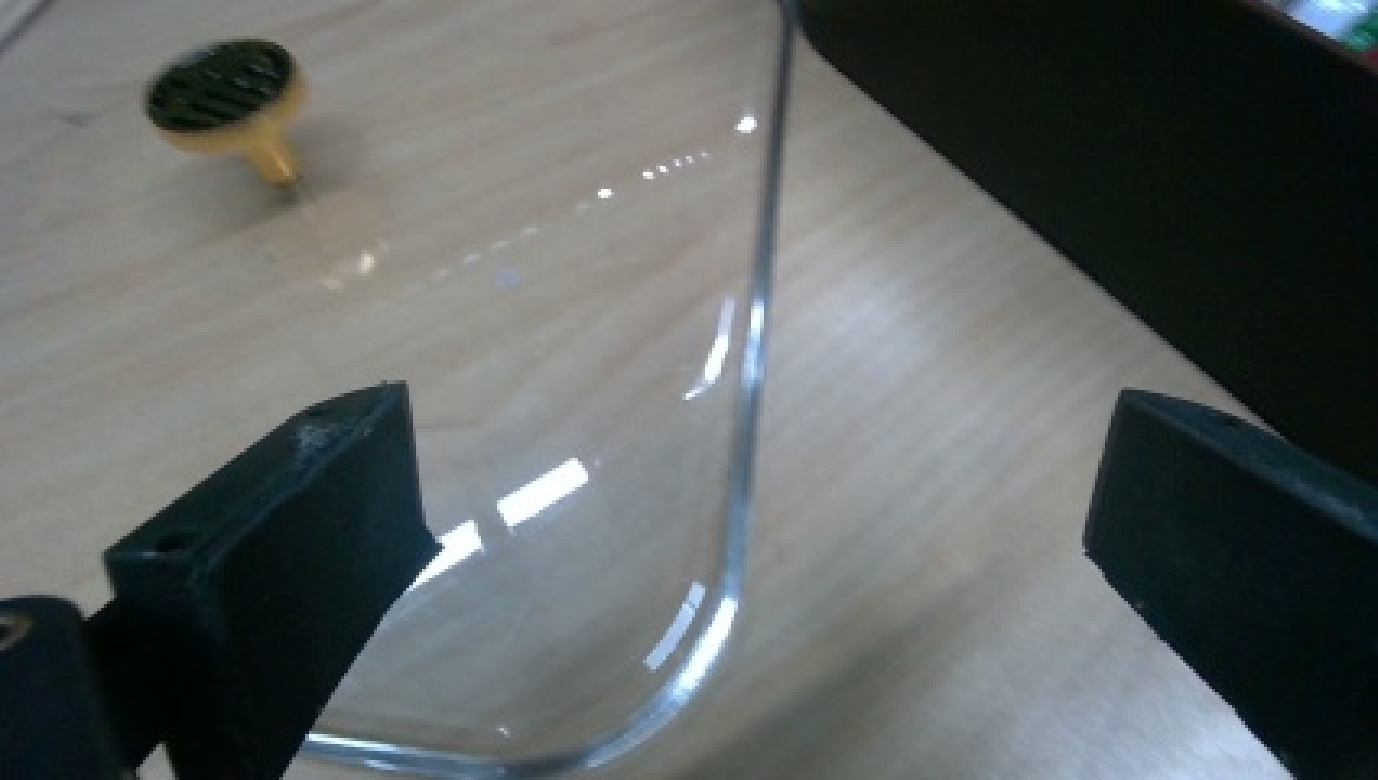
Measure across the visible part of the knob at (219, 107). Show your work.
Physical span ≈ 3.3 cm
Endpoints: (144, 101), (293, 114)
Apparent span = √((293 − 144)² + (114 − 101)²) = 150 px
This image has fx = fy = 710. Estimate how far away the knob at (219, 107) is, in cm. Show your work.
Depth = focal length × physical span / apparent span = 710 × 3.3 / 150 = 15.6 cm
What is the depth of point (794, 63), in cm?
20.4
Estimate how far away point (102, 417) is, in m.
0.15
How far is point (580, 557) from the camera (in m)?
0.13
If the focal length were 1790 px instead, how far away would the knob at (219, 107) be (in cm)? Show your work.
Depth = focal length × physical span / apparent span = 1790 × 3.3 / 150 = 39.4 cm
